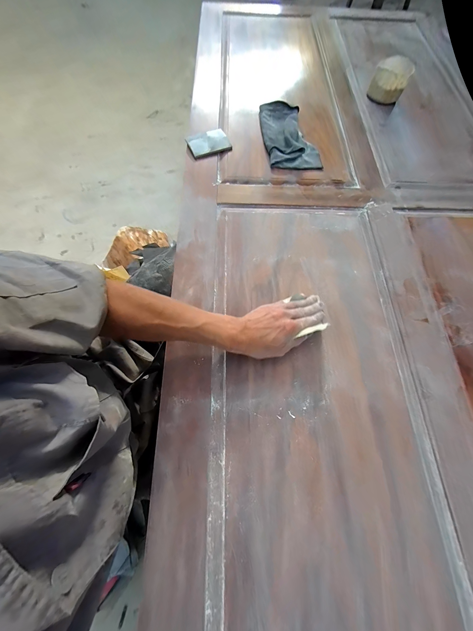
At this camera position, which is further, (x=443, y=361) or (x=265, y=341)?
(x=443, y=361)

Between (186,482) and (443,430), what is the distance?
0.40 metres

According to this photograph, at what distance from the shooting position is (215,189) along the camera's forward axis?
1.698ft

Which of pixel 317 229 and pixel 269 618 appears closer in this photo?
pixel 269 618

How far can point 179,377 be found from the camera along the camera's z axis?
1.211 ft

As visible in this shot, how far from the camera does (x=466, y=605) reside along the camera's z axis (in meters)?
0.28

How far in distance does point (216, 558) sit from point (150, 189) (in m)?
1.25

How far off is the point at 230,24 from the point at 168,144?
50.4cm

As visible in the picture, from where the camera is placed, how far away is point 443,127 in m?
0.63

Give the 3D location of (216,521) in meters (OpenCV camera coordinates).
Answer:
(-0.027, 0.278, 0.307)

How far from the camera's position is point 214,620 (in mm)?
272

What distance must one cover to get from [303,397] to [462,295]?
0.38 m

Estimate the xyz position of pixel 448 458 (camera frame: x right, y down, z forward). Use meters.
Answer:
(0.320, 0.215, 0.342)

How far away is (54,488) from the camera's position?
0.17 meters

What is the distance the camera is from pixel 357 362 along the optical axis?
15.28 inches

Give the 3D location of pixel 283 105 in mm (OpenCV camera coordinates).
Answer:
(124, -558, 604)

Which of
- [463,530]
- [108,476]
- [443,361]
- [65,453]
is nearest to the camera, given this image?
[65,453]

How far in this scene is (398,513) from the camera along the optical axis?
310 mm

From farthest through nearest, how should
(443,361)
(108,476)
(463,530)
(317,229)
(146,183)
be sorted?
(146,183), (317,229), (443,361), (463,530), (108,476)

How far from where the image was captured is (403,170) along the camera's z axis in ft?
1.84

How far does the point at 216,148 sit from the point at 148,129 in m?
0.96

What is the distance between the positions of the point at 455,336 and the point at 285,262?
334 millimetres

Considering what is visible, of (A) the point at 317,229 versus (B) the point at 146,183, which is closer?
(A) the point at 317,229
